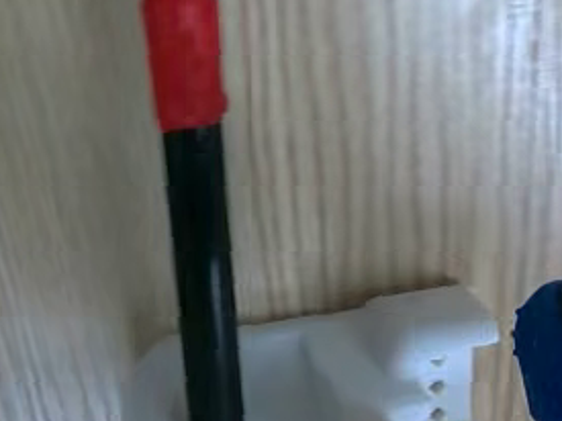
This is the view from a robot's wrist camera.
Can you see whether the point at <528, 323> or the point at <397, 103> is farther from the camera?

the point at <397, 103>

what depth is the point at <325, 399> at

17.3 cm

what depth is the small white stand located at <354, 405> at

16.8 cm

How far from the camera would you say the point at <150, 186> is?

17.3 cm

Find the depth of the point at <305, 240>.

18.3 cm

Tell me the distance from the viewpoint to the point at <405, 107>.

17.6 cm

